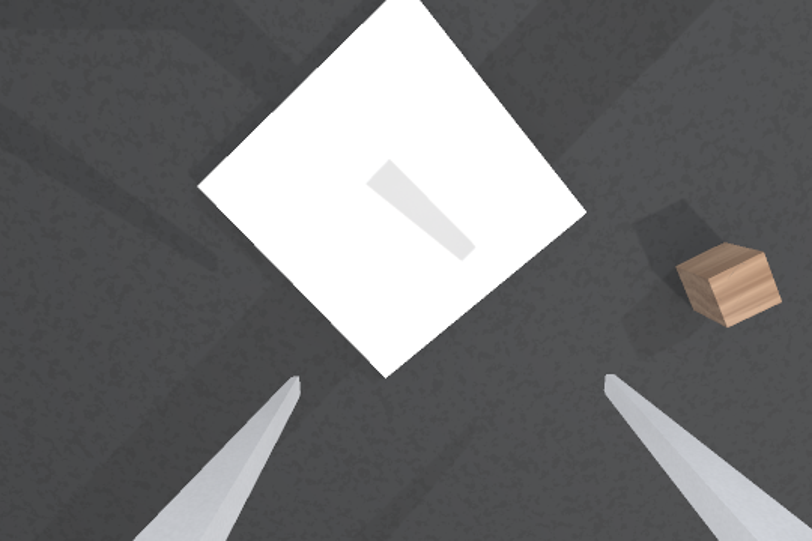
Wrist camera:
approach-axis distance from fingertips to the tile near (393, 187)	3.5 cm
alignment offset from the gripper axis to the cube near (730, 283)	Right by 10.1 cm, up by 2.9 cm
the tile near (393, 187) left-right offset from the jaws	Left by 2.1 cm
